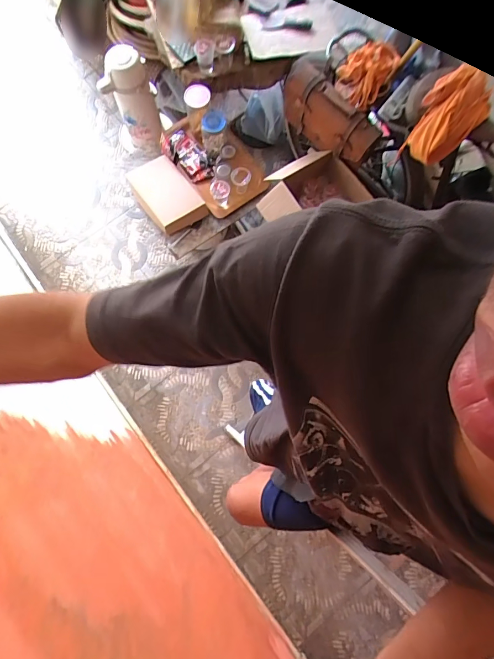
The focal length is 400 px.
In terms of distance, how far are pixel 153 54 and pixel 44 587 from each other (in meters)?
1.847

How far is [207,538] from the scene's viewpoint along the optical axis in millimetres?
1553

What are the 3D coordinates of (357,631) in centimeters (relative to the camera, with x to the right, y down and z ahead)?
(47.4, 129.6, 170.8)

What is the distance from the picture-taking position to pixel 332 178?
1.426m

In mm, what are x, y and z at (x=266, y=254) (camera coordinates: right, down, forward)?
(12, -47, 249)

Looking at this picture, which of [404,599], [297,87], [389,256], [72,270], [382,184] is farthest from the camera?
[72,270]

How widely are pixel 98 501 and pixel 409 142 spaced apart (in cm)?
128.2

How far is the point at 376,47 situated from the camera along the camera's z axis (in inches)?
45.05

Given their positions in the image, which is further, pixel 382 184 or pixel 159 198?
pixel 382 184

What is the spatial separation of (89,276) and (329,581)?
1703 mm

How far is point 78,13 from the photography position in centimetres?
170.5

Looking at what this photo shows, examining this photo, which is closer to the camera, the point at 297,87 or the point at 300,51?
the point at 297,87

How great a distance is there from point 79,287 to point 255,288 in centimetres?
180.1

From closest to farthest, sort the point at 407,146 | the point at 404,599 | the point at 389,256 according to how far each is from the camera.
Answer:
the point at 389,256
the point at 404,599
the point at 407,146

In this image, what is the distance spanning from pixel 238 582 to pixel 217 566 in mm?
214

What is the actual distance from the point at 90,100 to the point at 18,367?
2.214m

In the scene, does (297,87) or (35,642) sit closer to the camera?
(35,642)

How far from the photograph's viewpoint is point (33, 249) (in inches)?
73.36

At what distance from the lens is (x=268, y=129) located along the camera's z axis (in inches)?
77.10

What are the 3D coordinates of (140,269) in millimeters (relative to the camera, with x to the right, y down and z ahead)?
(-506, -285, 1891)

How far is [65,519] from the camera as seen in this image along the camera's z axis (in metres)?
0.860

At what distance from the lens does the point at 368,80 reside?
1164mm

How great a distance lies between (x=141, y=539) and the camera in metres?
1.095
